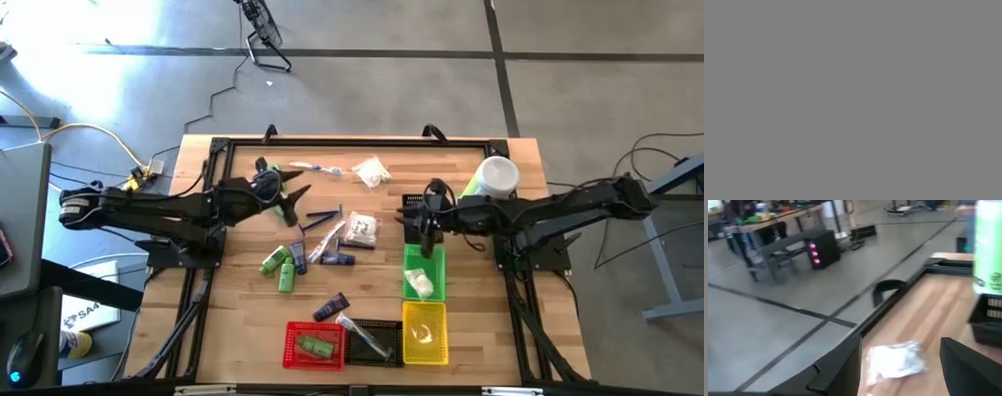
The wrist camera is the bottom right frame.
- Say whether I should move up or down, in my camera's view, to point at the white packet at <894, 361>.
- Shift down, then it points at the white packet at <894, 361>.
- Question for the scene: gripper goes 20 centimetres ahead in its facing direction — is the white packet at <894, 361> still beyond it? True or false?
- True.
